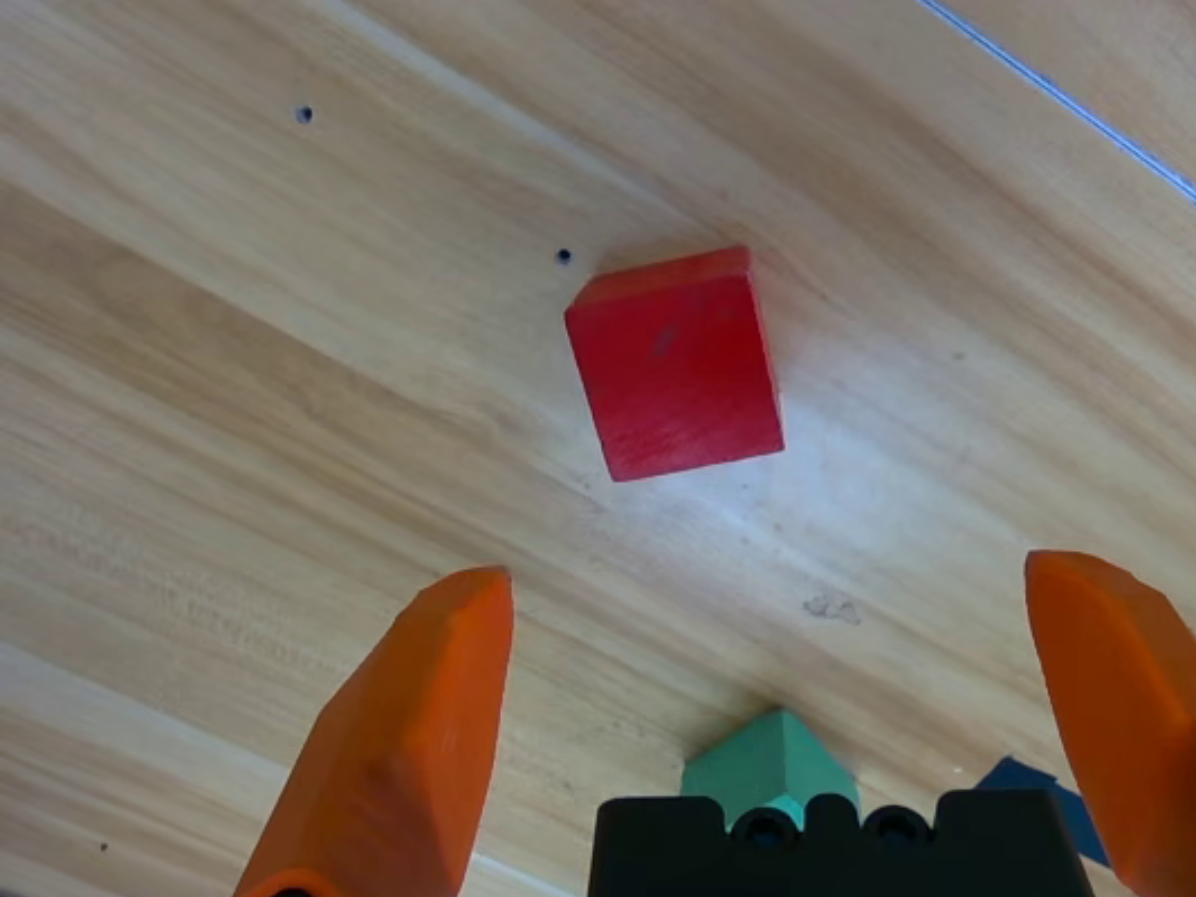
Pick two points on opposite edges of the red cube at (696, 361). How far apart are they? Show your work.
Physical size ≈ 4.0 cm
Edge pixels: (582, 385), (769, 347)
Size in pixels = √((769 − 582)² + (385 − 347)²) = 191 px
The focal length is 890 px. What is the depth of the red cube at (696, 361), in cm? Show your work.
Depth = focal length × physical size / size in pixels = 890 × 4.0 / 191 = 18.6 cm
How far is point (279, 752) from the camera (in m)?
0.288
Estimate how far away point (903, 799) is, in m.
0.289
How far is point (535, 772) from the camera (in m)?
0.288
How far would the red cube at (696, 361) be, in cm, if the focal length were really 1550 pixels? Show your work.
Depth = focal length × physical size / size in pixels = 1550 × 4.0 / 191 = 32.5 cm
